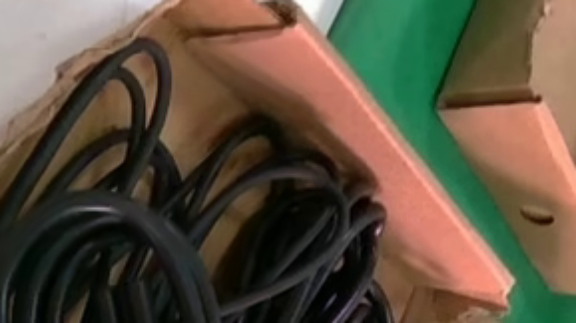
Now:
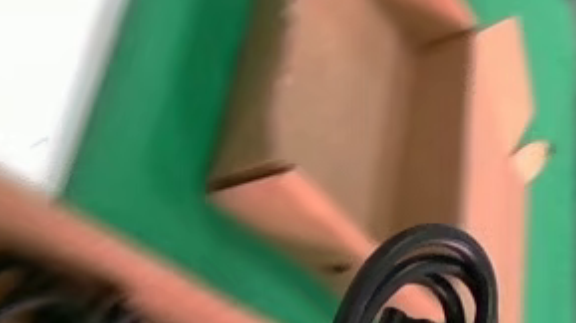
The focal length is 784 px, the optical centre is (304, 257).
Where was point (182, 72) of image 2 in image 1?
out of view
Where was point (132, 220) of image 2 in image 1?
hidden
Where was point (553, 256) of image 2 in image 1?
out of view
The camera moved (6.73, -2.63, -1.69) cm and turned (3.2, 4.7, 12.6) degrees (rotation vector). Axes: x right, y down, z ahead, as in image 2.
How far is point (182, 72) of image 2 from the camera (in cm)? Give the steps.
In image 1: out of view, so can't triangulate
Depth ≈ 40.3 cm
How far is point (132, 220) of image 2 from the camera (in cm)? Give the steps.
In image 1: hidden, so can't triangulate
Depth ≈ 35.7 cm
